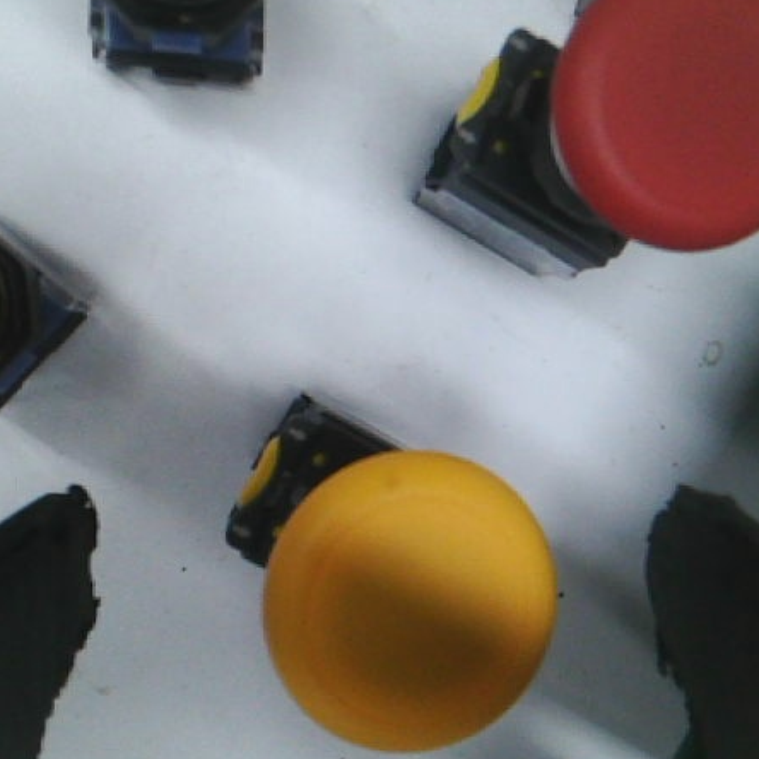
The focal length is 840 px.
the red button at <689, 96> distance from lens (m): 0.111
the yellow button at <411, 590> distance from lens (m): 0.106
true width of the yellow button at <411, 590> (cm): 3.8
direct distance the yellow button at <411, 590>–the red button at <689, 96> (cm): 7.4
